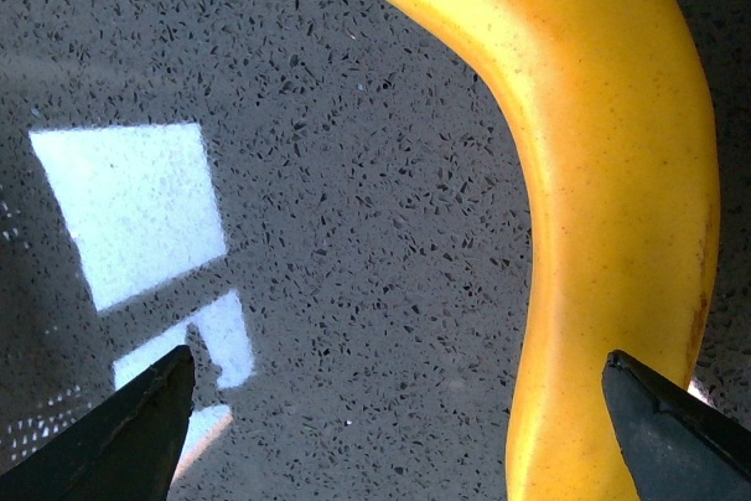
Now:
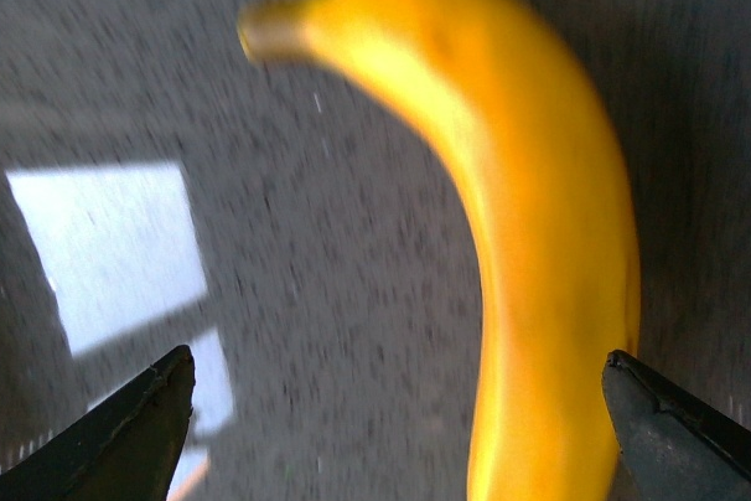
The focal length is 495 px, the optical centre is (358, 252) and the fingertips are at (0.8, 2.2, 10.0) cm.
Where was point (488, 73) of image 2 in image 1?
out of view
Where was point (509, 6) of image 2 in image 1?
out of view
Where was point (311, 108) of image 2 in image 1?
[346, 41]
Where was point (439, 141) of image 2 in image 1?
[493, 75]
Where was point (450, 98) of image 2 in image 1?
[509, 23]
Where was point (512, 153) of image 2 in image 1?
[582, 85]
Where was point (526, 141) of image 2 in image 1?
[599, 72]
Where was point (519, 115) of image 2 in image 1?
[593, 42]
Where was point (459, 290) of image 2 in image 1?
[505, 245]
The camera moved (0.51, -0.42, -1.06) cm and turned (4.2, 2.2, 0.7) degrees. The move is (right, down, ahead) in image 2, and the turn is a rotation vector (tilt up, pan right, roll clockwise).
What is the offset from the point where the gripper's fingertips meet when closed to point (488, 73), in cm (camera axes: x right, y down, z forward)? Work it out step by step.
Same point in image 1: out of view, so can't triangulate
Estimated depth: about 11.1 cm
Right of the camera = (x - centre x) * depth / focal length = (488 - 358) * 11.1 / 495 = 2.9 cm
Down from the camera = (y - centre y) * depth / focal length = (73 - 252) * 11.1 / 495 = -4.0 cm
Offset = (right, down, depth) - fingertips = (2.9, -4.0, 11.1) - (0.8, 2.2, 10.0) = (2.1, -6.2, 1.1) cm
Between the fingers? no
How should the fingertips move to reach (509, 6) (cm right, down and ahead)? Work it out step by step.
Same point in image 1: out of view, so can't triangulate
Estimated depth: about 11.3 cm
Right of the camera = (x - centre x) * depth / focal length = (509 - 358) * 11.3 / 495 = 3.4 cm
Down from the camera = (y - centre y) * depth / focal length = (6 - 252) * 11.3 / 495 = -5.6 cm
Offset = (right, down, depth) - fingertips = (3.4, -5.6, 11.3) - (0.8, 2.2, 10.0) = (2.6, -7.8, 1.3) cm
Between the fingers? no
